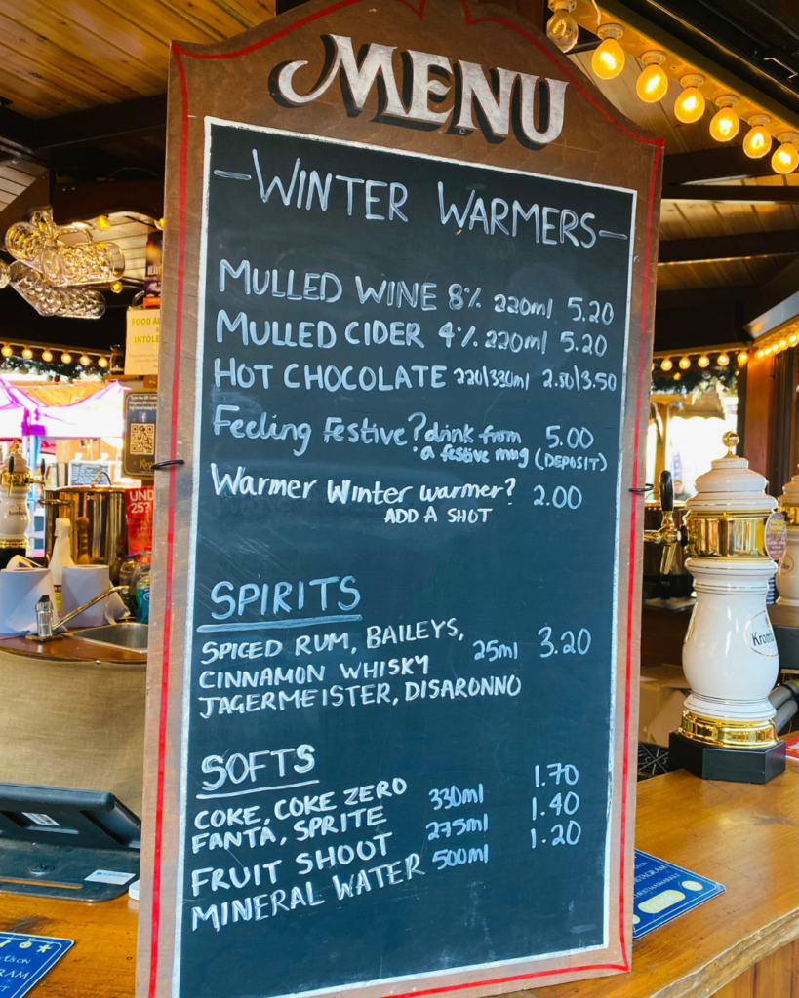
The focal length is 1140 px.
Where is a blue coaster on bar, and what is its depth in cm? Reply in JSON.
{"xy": [665, 892], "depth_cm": 140.7}
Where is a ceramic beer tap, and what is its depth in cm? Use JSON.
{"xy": [729, 631], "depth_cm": 165.7}
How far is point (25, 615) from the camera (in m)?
2.22
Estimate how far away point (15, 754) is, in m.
1.87
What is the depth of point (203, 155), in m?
1.21
